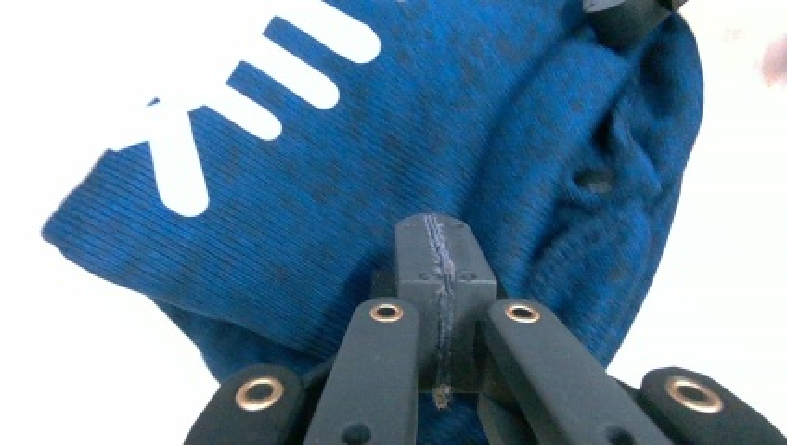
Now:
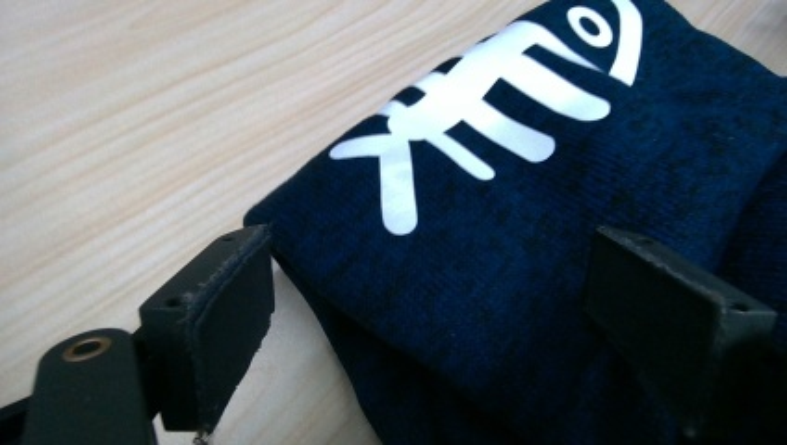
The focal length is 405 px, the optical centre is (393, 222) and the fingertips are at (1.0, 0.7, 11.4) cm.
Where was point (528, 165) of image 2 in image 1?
[313, 115]
